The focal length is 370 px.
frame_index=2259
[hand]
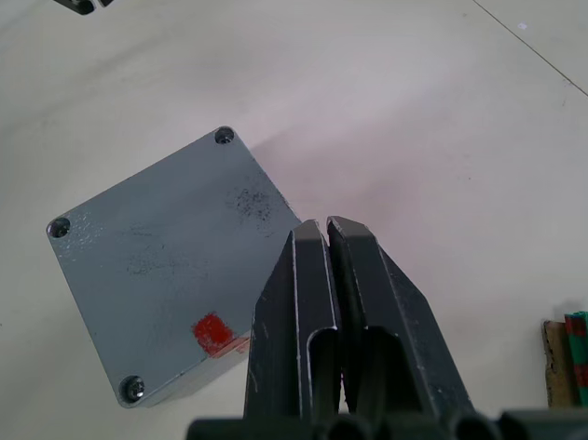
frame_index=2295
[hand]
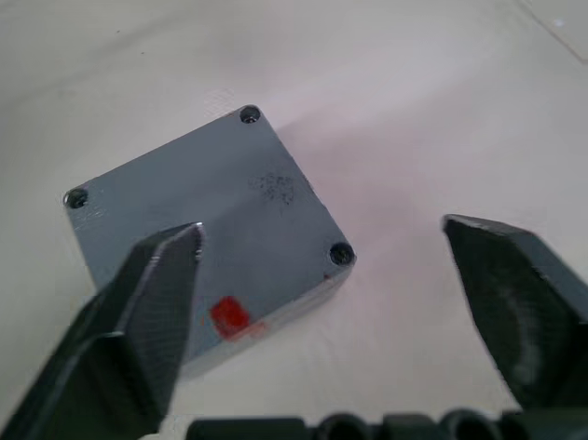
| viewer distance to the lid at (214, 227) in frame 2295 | 12.0 cm |
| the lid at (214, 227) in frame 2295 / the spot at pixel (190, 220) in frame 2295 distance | 0.9 cm |
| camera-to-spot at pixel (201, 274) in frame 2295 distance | 11.5 cm |
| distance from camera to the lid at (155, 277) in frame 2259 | 11.9 cm |
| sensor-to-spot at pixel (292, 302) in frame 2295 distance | 11.3 cm |
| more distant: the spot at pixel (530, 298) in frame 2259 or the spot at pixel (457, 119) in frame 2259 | the spot at pixel (457, 119) in frame 2259 |
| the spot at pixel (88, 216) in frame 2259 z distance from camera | 13.0 cm |
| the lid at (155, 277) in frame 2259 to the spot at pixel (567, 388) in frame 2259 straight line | 16.5 cm |
